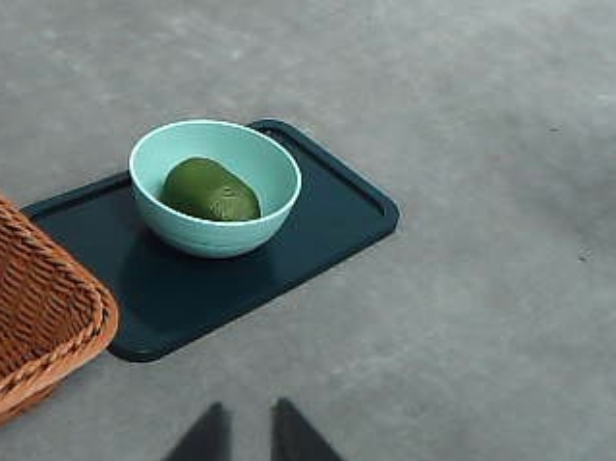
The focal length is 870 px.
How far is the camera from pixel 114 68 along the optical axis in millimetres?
795

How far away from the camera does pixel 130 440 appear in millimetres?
497

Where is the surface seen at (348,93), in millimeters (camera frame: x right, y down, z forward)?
(39, -131, 839)

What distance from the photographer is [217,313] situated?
583 mm

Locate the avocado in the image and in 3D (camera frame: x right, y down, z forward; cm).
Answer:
(209, 191), at (-7.0, -2.7, 61.7)

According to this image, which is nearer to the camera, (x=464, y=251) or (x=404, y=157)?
(x=464, y=251)

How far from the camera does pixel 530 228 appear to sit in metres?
0.724

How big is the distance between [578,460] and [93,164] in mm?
407

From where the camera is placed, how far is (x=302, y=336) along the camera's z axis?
1.920 feet

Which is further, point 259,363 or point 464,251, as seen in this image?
point 464,251

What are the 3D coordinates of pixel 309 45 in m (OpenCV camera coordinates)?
(0.002, -0.190, 0.896)

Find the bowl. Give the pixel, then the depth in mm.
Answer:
[168,151], 641 mm

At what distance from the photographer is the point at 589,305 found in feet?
2.181

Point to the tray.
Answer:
(315, 224)

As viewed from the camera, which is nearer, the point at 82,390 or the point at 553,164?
the point at 82,390

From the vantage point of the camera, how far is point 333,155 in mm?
754

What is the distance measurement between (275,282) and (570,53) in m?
0.534

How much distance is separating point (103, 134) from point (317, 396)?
0.996 feet

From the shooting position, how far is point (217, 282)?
60.7cm

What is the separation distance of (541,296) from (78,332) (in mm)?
348
